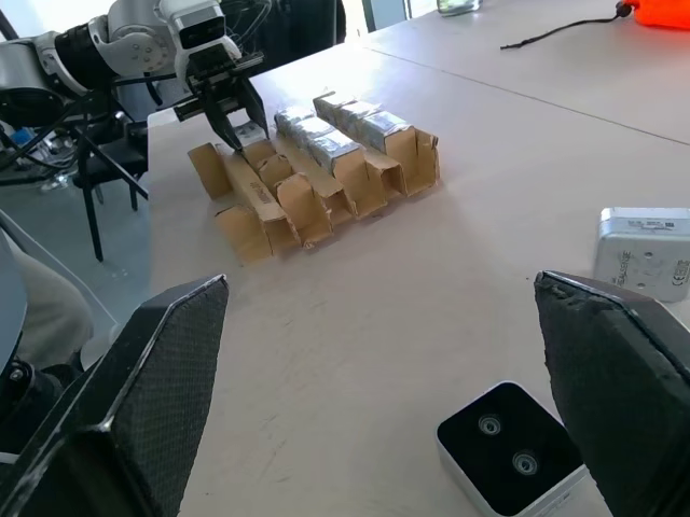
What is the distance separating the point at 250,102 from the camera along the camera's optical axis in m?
0.412

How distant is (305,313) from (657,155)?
0.256 metres

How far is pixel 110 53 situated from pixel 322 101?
8.91 inches

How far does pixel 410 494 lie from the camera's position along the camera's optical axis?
6.39 inches

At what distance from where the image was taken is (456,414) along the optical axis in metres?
0.167

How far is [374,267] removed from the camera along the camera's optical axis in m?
0.277

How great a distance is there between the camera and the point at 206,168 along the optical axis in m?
0.404

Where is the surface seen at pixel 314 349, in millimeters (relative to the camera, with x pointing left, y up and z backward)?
(14, -51, -235)

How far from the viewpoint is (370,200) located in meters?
0.324

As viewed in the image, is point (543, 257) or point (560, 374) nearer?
point (560, 374)

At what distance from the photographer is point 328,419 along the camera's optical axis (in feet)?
0.651

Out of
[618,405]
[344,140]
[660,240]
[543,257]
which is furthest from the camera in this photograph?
[344,140]

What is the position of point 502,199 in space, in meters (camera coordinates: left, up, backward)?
(-0.113, 0.039, -0.295)

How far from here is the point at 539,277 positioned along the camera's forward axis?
0.320 ft

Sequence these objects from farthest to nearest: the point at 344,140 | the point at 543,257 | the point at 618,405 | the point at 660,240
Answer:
the point at 344,140
the point at 543,257
the point at 660,240
the point at 618,405

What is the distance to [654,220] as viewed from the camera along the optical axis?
193 mm

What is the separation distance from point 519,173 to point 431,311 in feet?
0.481

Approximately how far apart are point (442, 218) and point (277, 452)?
186 mm

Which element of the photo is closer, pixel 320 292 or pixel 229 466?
pixel 229 466

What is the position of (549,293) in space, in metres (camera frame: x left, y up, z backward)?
(-0.046, -0.008, -0.093)

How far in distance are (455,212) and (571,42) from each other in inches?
13.30

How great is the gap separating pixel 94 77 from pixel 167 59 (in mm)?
83
